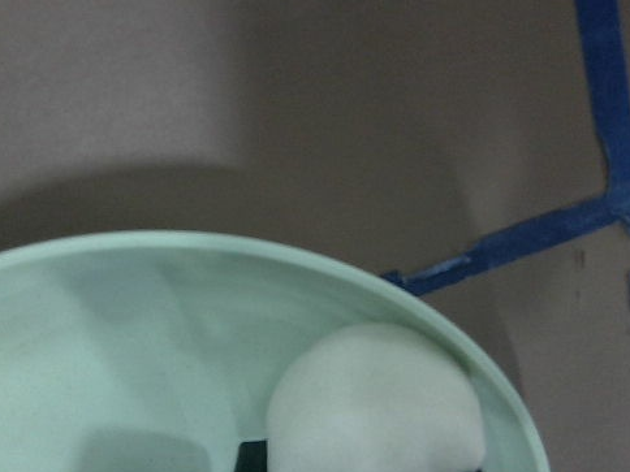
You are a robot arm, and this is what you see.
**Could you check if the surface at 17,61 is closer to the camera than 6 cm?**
no

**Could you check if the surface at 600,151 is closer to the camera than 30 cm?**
yes

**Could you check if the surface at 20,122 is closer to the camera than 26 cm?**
yes

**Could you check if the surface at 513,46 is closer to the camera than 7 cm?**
no

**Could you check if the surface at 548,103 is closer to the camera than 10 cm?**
no

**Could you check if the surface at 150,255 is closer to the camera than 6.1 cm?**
no

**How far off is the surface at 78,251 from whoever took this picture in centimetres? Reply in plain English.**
The surface at 78,251 sits about 13.9 cm away.

